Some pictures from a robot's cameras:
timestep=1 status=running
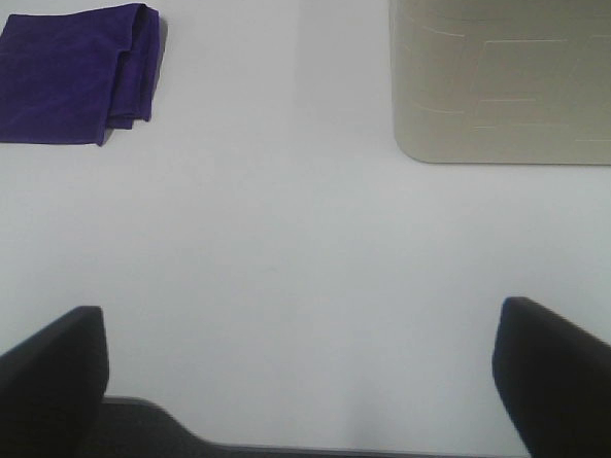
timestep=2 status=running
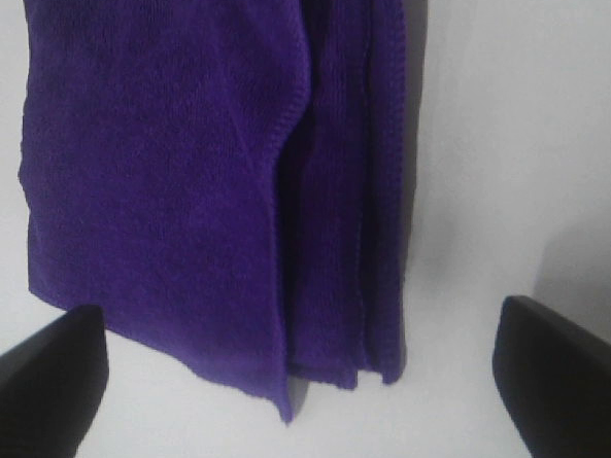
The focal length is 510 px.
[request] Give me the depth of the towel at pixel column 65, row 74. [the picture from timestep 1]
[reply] 19.4 inches
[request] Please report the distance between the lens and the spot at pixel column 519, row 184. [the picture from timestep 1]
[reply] 16.7 inches
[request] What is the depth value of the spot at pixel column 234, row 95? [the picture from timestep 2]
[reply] 6.3 inches
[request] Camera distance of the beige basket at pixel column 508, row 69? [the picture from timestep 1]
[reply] 12.9 inches
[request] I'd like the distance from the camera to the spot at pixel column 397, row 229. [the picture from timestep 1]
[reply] 16.0 inches
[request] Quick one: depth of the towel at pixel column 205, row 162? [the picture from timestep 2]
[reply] 7.0 inches
